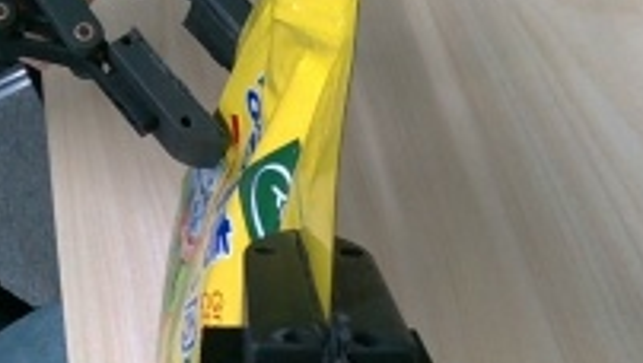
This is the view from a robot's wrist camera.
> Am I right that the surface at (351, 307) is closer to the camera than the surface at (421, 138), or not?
yes
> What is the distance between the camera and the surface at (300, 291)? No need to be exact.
~9 cm
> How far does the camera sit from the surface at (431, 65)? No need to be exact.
~28 cm
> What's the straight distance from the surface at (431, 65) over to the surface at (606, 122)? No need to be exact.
~7 cm
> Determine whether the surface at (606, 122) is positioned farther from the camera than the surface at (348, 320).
yes
